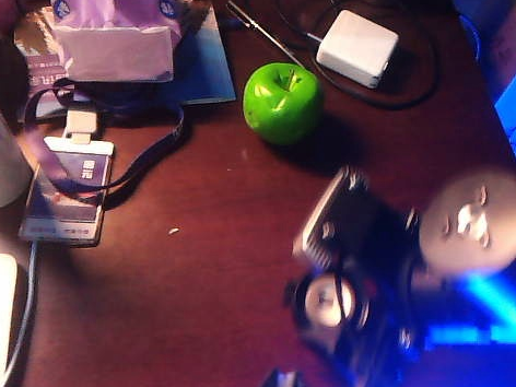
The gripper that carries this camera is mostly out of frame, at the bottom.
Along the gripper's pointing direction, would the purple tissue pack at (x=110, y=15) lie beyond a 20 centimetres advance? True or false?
true
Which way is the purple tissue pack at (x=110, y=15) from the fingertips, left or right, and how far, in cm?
left 19.1 centimetres
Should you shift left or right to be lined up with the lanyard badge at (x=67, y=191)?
left
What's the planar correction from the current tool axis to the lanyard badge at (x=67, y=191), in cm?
left 22.8 centimetres / down 14.3 centimetres
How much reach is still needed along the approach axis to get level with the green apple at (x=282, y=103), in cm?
around 37.6 centimetres
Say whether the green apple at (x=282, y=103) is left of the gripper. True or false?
true
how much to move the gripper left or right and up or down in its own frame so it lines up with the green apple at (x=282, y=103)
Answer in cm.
left 4.2 centimetres / down 8.2 centimetres
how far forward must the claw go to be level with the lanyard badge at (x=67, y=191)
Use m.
around 0.314 metres
